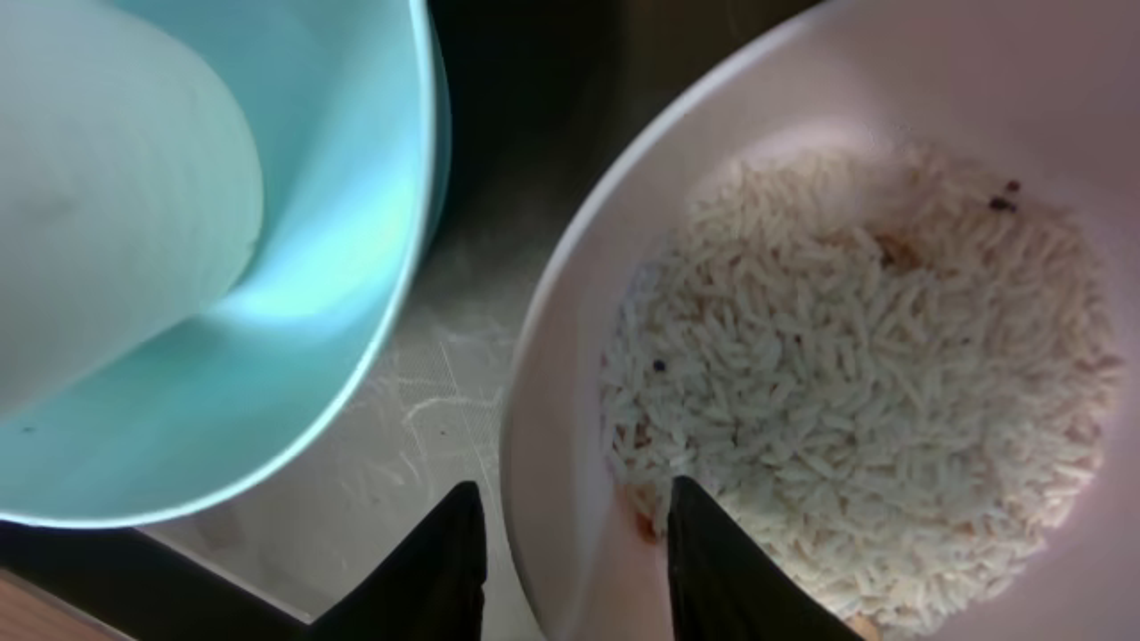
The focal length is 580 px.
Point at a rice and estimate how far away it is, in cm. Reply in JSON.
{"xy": [861, 365], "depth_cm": 10.2}
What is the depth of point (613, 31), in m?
0.10
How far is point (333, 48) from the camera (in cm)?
10.6
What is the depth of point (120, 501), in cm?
8.5
